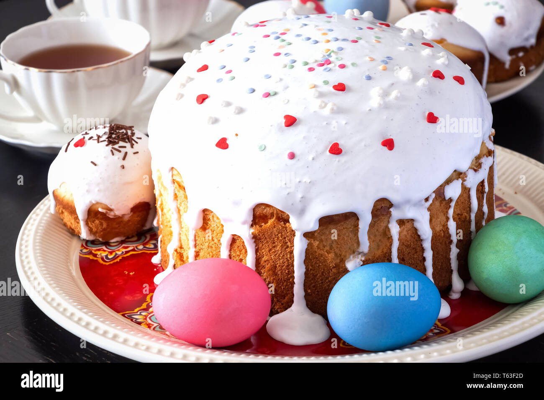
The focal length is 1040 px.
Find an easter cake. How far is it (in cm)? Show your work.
Location: (322, 159)
Edges: (154, 165), (494, 151)
Apparent size = sqrt((494 - 154)**2 + (165 - 151)**2) = 340 px
Real size ~ 17.5 cm
Depth = focal length * real size / apparent size = 1040 * 17.5 / 340 = 53.5 cm
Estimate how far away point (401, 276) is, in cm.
49.8
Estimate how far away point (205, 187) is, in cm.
52.6
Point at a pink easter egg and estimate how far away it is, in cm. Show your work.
Location: (212, 302)
Edges: (152, 303), (269, 301)
Apparent size = sqrt((269 - 152)**2 + (303 - 301)**2) = 117 px
Real size ~ 5.6 cm
Depth = focal length * real size / apparent size = 1040 * 5.6 / 117 = 49.8 cm
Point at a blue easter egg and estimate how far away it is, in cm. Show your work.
Location: (383, 307)
Edges: (327, 312), (440, 300)
Apparent size = sqrt((440 - 327)**2 + (312 - 300)**2) = 114 px
Real size ~ 5.4 cm
Depth = focal length * real size / apparent size = 1040 * 5.4 / 114 = 49.3 cm
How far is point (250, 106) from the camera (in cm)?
52.7
